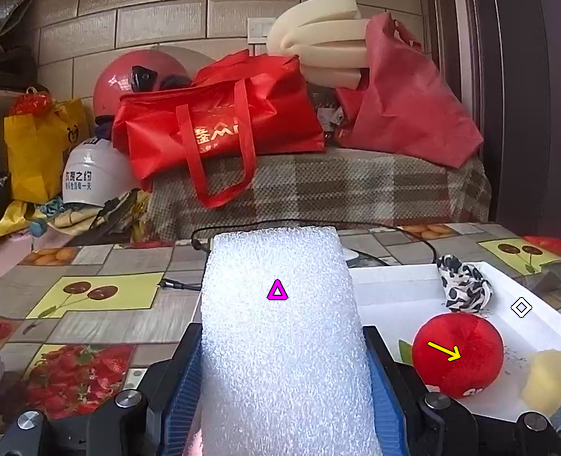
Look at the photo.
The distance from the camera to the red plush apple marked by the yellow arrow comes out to 7.2 inches.
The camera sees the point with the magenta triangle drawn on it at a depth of 4.4 inches.
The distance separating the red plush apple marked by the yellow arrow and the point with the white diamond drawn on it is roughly 5.8 inches.
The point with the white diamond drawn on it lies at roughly 10.6 inches from the camera.
